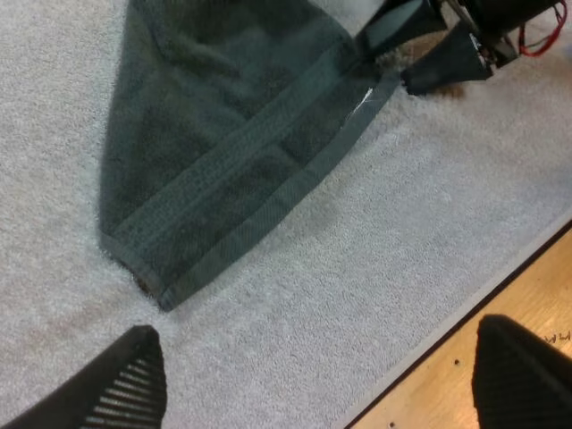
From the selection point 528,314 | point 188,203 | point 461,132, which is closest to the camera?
point 188,203

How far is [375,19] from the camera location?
428 millimetres

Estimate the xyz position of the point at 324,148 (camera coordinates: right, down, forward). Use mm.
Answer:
(21, -58, 415)

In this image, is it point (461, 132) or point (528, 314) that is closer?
point (528, 314)

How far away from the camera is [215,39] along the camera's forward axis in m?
0.429

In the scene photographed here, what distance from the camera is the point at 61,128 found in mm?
364

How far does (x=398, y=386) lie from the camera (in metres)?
0.358

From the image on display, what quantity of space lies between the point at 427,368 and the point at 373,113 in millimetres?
203

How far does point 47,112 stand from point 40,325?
0.474 ft

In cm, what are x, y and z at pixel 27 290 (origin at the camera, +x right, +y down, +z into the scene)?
(-15.6, 3.8, 31.7)

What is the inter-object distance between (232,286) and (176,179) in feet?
0.274

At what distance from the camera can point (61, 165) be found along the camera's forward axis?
0.353 m

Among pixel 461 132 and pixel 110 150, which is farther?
pixel 461 132

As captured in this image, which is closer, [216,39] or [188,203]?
[188,203]

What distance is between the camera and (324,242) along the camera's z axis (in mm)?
385

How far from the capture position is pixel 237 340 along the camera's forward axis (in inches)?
13.37

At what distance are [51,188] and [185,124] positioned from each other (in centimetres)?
10.0

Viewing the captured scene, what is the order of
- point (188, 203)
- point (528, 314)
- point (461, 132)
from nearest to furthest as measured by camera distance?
point (188, 203) → point (528, 314) → point (461, 132)

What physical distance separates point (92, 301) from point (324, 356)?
0.147 m

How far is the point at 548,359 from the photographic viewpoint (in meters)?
0.079

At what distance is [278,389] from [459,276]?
0.162 metres

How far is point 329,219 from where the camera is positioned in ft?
1.290

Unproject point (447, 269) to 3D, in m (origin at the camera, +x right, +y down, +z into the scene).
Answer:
(0.111, 0.033, 0.405)
